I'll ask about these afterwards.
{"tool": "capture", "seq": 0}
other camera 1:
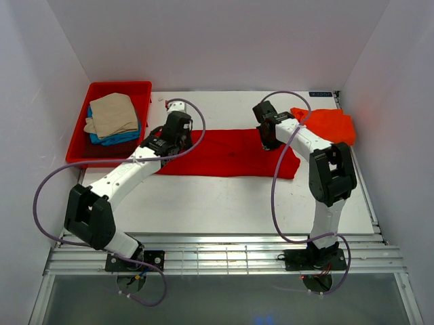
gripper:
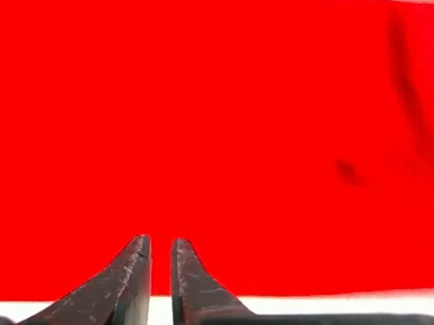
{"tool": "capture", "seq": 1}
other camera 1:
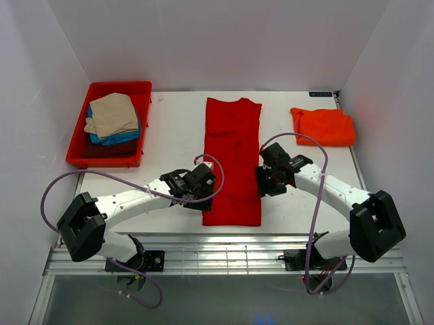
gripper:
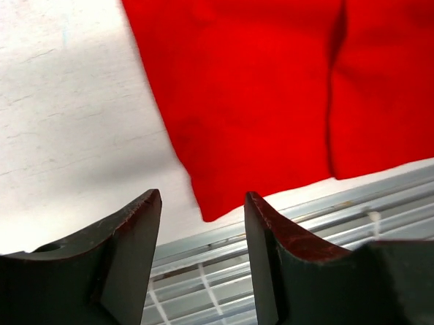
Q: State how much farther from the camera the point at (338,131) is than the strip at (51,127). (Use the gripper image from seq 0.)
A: 51 mm more distance.
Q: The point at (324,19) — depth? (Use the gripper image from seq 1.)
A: Maybe 167 mm.
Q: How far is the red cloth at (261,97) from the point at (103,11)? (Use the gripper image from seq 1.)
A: Close to 102 mm.
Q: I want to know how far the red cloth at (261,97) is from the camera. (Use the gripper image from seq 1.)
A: Estimated at 185 mm.
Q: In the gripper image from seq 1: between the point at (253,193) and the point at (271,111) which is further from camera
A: The point at (271,111) is further away.
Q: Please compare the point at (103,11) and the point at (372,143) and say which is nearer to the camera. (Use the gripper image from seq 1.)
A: Pretty sure it's the point at (103,11).
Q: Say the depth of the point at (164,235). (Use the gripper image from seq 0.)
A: Roughly 301 mm from the viewpoint.
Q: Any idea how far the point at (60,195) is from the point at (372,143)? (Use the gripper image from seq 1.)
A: About 225 mm.
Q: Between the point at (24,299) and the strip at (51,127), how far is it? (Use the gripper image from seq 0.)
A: roughly 117 mm
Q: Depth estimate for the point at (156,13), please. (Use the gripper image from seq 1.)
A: It's about 152 mm away.
